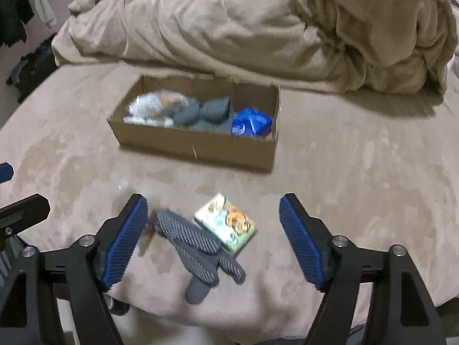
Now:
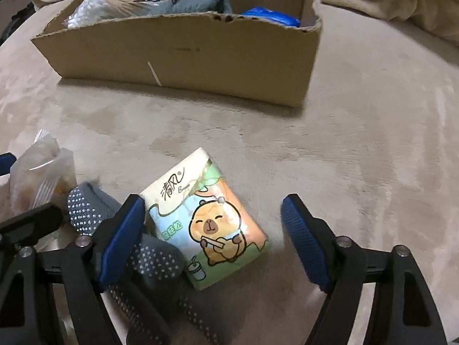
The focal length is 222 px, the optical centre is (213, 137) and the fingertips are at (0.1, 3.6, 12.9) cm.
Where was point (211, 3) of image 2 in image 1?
[224, 112]
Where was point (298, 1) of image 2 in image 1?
[273, 103]
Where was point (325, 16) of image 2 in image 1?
[293, 102]
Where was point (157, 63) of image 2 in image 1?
[198, 148]
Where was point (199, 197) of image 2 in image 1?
[226, 210]
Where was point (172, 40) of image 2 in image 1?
[209, 140]
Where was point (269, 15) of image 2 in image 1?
[255, 116]
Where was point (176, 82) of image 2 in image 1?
[206, 157]
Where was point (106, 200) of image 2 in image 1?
[178, 216]
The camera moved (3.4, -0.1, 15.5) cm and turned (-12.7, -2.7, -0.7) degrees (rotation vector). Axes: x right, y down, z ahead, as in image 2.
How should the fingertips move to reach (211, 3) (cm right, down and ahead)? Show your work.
Match in image 1: (224, 112)
Lens distortion: too large to triangulate
Depth by eye: about 15.9 cm
Right of the camera: about -0.1 cm
Down from the camera: about -11.1 cm
Offset = (right, down, depth) - fingertips = (-0.1, -11.1, 15.9) - (0.1, 3.6, 12.9) = (-0.2, -14.7, 3.0) cm
Between the fingers? no
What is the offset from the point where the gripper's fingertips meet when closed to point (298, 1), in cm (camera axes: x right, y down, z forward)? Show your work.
Match in image 1: (273, 103)
Lens distortion: too large to triangulate
Depth by eye: about 17.5 cm
Right of the camera: about 8.3 cm
Down from the camera: about -13.2 cm
Offset = (right, down, depth) - fingertips = (8.3, -13.2, 17.5) - (0.1, 3.6, 12.9) = (8.2, -16.8, 4.6) cm
Between the fingers? no
